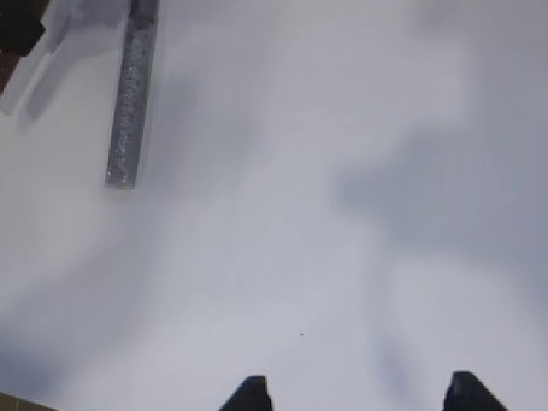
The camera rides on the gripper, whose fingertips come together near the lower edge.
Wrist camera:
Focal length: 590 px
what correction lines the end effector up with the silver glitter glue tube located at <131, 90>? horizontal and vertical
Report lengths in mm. 126 left / 21 up
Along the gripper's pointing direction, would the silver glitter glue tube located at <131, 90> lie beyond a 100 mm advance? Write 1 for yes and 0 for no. 1
